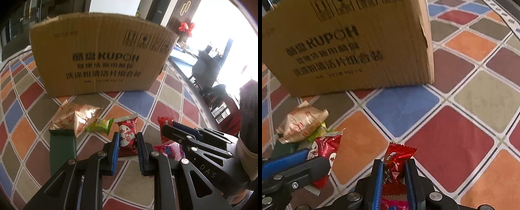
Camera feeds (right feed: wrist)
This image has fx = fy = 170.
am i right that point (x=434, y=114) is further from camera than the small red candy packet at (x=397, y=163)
yes
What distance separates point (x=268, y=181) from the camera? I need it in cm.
7.8
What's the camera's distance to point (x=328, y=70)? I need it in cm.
19.9
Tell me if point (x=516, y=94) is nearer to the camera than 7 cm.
no
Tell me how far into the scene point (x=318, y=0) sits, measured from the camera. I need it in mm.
121
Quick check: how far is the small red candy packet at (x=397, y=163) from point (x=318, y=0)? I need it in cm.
15.2
